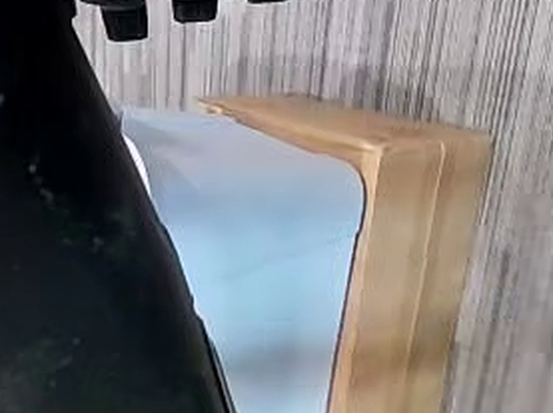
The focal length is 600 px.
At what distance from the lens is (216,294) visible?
1.932 ft

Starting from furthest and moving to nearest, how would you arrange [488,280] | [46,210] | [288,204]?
[488,280]
[288,204]
[46,210]

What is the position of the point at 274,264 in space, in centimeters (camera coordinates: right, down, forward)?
(-0.3, 5.9, 63.4)

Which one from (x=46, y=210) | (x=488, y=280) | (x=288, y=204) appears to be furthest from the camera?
(x=488, y=280)

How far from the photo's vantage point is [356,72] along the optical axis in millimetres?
909

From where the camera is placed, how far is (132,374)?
0.08 meters

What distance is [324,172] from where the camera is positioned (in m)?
0.66

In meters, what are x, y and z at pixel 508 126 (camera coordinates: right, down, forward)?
(0.258, -0.094, 0.763)

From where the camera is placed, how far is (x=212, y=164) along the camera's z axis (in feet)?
1.88

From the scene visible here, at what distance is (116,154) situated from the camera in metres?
0.07

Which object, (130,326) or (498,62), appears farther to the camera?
(498,62)

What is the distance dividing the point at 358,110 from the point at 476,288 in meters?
0.28

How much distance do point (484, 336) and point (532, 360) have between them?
2.27 inches

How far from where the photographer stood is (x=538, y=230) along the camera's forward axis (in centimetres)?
75.7

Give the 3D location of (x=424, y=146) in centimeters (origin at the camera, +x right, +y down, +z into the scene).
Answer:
(15.9, -6.8, 71.6)

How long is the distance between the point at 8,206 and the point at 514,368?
82.1 centimetres

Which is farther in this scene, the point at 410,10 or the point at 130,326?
the point at 410,10

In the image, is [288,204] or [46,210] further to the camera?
[288,204]

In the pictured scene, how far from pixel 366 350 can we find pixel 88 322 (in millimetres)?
716

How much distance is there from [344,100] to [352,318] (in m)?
0.35

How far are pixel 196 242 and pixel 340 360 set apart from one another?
292 mm

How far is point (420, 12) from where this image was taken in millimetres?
825

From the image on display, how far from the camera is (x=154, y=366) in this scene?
79 mm
